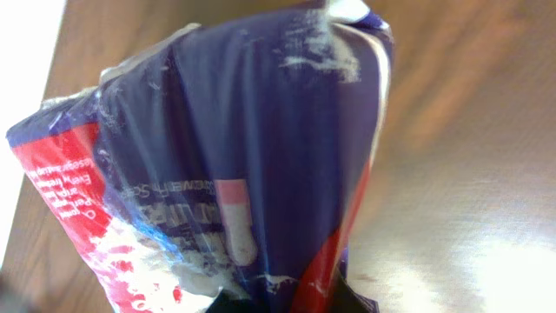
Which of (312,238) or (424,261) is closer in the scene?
(312,238)

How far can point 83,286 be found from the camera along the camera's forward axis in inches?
13.35

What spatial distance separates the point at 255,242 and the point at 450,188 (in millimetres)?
166

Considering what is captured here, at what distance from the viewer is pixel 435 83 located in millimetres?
181

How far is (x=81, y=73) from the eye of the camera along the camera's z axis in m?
0.284

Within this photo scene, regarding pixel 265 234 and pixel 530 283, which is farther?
pixel 530 283

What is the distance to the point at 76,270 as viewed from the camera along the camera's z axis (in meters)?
0.338

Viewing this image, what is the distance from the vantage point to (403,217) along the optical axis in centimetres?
20.3

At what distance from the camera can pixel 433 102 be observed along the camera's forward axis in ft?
0.600

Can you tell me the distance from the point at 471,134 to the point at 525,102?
32mm

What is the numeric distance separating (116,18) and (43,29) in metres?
0.095

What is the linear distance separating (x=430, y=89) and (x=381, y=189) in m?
0.075

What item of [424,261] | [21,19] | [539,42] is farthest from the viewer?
[21,19]

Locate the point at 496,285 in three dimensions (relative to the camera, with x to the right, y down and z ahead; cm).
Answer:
(15.0, 8.8, 19.0)

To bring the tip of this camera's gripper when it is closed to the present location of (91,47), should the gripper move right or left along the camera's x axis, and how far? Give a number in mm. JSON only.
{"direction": "left", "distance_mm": 180}

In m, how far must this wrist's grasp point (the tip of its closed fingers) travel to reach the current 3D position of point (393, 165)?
0.137

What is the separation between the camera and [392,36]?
0.603 ft

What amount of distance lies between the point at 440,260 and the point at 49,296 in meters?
0.457

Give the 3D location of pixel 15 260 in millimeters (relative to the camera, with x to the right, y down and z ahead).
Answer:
(-350, 141, 376)

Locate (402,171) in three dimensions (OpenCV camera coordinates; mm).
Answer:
(90, 12, 198)

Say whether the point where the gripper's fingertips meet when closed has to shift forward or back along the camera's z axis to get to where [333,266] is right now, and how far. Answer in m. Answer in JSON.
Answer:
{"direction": "back", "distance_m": 0.023}

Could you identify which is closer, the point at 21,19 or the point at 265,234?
the point at 265,234

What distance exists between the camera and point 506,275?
0.186m

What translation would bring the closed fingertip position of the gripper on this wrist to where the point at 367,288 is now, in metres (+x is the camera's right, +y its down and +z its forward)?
(0.073, 0.070, 0.127)

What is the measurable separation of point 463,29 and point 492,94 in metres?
0.044

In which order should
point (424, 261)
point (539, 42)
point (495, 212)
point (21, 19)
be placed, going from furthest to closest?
point (21, 19) → point (424, 261) → point (495, 212) → point (539, 42)

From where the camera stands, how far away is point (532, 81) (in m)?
0.164
